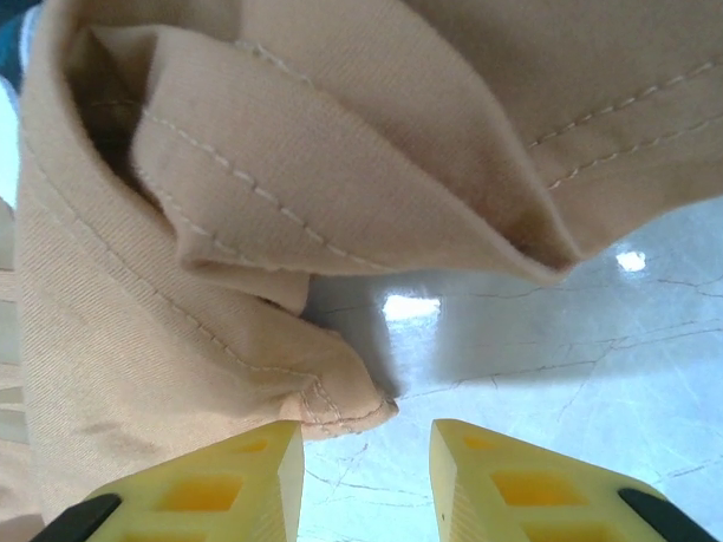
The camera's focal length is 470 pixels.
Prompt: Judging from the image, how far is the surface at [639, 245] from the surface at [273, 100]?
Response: Roughly 6.8 cm.

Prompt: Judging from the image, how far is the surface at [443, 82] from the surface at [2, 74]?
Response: Roughly 7.9 cm.

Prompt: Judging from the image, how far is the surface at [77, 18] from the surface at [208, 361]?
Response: Roughly 5.9 cm.

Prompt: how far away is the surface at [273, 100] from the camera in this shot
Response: 6.0 cm.

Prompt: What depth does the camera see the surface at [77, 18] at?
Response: Looks like 6.6 cm.

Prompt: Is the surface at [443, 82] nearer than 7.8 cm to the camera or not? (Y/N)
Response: Y.

